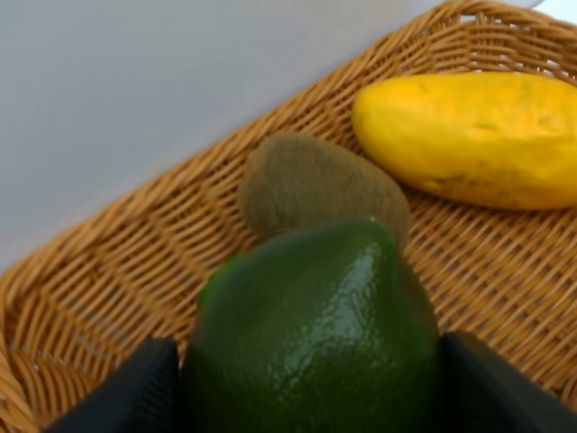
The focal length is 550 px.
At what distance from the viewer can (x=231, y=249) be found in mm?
245

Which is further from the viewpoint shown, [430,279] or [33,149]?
[430,279]

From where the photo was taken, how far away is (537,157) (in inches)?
8.55

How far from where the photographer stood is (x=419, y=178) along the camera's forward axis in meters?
0.24

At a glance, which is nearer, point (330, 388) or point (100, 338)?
point (330, 388)

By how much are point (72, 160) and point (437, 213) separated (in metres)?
0.16

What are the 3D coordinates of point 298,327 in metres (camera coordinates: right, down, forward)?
(0.002, 0.019, 0.089)

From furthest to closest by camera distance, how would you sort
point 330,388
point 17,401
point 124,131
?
point 124,131, point 17,401, point 330,388

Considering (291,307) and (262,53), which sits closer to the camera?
(291,307)

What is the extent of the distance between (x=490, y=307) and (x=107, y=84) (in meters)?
0.17

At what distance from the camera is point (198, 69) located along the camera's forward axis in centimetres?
22.0

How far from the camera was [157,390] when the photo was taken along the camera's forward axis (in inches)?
3.63

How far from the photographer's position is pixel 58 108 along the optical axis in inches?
7.55

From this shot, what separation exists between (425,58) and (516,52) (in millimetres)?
44

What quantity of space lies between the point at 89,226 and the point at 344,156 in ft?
0.34

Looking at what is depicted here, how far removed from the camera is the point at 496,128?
0.22 metres

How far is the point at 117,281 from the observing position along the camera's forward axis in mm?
223

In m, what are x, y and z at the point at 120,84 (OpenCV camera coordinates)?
(-0.061, -0.047, 0.202)

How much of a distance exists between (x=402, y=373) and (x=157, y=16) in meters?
0.16

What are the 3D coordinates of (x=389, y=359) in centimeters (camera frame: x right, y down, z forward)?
(1.7, 2.4, 9.1)

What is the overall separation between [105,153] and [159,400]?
142 mm

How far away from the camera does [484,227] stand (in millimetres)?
251

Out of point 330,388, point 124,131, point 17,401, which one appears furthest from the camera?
point 124,131
